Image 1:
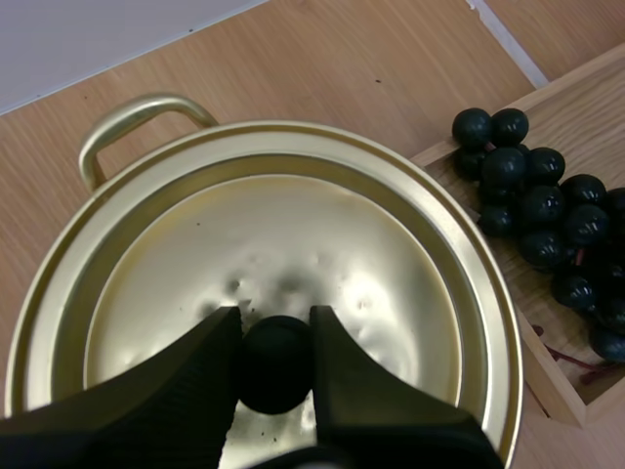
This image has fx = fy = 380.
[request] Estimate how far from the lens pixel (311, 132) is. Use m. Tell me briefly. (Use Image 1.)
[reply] I'd estimate 0.151 m.
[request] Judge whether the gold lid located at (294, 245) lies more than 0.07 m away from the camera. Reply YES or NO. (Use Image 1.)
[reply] YES
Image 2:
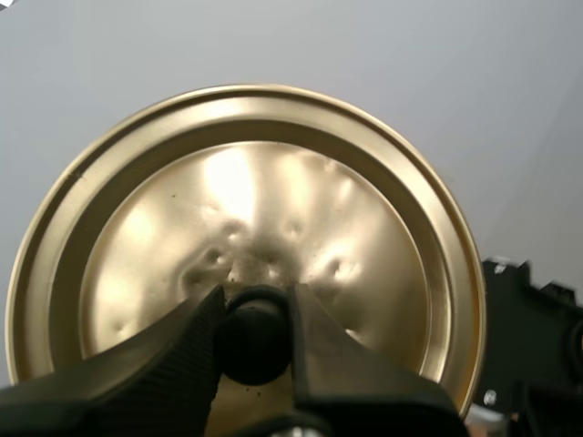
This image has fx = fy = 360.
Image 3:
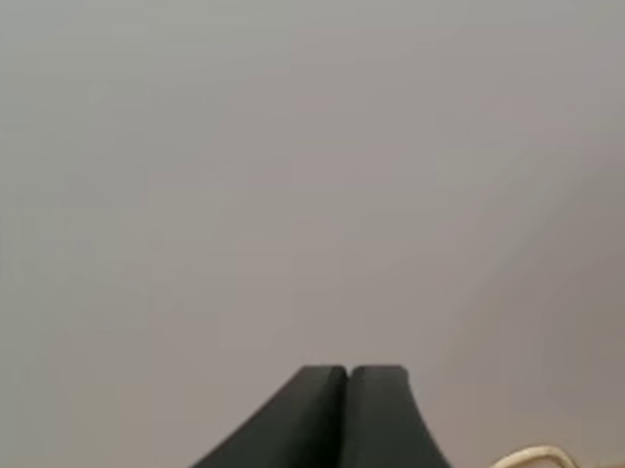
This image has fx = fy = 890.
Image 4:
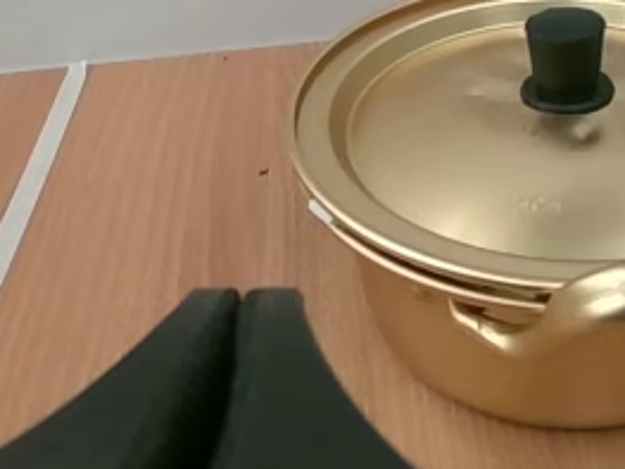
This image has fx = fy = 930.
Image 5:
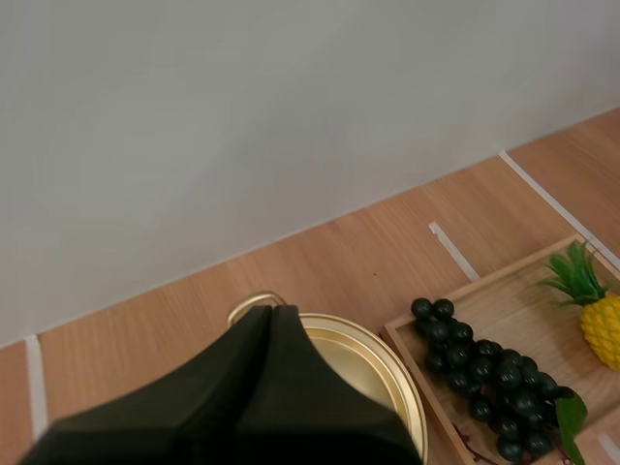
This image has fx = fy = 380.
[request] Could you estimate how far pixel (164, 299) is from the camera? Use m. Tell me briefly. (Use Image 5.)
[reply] Roughly 0.406 m.
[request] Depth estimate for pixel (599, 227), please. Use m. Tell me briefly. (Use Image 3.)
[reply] I'd say 0.507 m.
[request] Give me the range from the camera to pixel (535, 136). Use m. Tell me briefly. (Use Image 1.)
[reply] Approximately 0.238 m.
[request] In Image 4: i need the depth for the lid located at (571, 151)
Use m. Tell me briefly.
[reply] 0.256 m, roughly.
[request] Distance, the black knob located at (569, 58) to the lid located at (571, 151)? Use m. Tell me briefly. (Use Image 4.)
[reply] Looks like 0.028 m.
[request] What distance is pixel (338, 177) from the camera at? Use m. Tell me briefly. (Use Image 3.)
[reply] That's 0.502 m.
